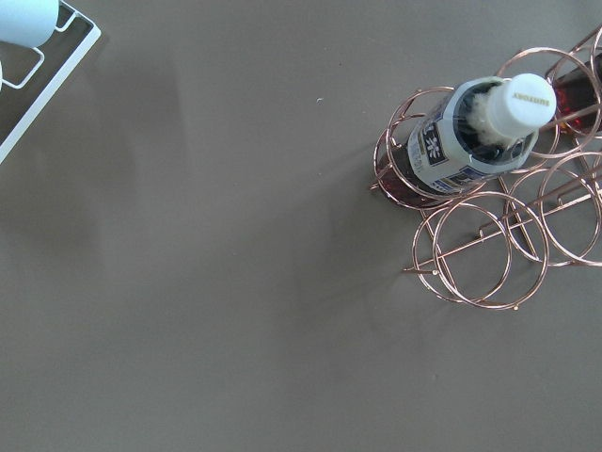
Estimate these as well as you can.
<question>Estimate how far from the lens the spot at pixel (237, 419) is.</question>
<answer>42.0cm</answer>
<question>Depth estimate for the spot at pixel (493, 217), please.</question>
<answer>45.0cm</answer>
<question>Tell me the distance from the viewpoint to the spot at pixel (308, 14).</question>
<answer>46.7cm</answer>
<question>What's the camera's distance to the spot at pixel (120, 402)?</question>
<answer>41.7cm</answer>
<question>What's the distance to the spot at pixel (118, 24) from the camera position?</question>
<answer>45.6cm</answer>
